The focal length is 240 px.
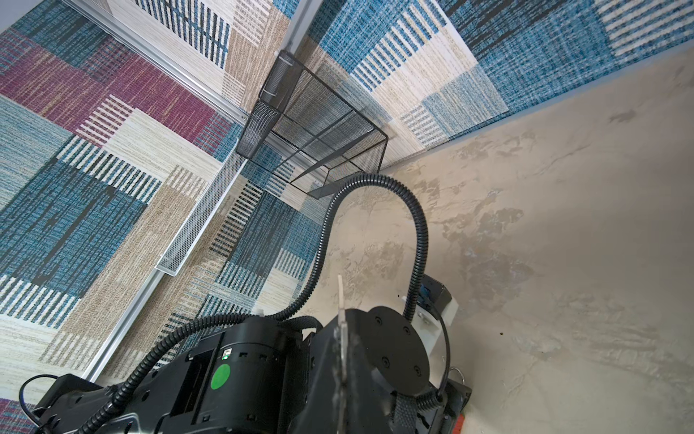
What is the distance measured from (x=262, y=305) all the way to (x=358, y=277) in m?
0.413

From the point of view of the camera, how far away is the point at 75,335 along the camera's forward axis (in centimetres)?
58.9

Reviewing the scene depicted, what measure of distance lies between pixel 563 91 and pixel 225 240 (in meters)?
0.879

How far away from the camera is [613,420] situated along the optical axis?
0.205m

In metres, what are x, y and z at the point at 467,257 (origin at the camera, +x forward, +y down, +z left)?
(0.383, 0.064, -0.194)

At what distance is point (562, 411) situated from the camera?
0.755ft

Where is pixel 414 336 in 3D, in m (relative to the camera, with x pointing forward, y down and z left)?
(0.187, 0.088, -0.054)

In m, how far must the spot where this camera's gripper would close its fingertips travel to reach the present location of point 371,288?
0.451

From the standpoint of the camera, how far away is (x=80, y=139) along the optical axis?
0.630 metres

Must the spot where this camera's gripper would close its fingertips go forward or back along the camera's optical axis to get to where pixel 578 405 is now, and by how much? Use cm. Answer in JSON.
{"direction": "forward", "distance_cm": 13.0}

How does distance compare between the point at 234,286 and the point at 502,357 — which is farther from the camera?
the point at 234,286

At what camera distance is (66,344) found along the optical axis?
1.901 feet

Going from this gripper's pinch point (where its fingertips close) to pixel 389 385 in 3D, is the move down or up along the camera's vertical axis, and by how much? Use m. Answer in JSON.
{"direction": "down", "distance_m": 0.046}

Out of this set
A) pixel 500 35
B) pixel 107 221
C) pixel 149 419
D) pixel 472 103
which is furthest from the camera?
pixel 107 221

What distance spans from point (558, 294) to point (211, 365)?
0.348 meters

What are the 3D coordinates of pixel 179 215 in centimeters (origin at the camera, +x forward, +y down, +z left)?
(72.7, 0.4, 48.6)

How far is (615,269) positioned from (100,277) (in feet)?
3.202

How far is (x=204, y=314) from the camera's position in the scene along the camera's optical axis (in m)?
0.736

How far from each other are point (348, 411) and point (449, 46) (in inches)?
20.33

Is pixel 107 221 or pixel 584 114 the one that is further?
pixel 107 221

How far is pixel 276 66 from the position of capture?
1.705 ft

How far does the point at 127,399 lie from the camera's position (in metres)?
0.179

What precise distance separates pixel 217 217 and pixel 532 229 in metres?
0.799

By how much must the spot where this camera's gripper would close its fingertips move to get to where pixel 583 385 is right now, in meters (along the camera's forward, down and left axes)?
(0.133, 0.099, -0.225)

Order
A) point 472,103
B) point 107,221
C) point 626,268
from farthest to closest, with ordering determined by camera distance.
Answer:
point 107,221
point 472,103
point 626,268

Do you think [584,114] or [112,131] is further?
[112,131]

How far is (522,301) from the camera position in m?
0.297
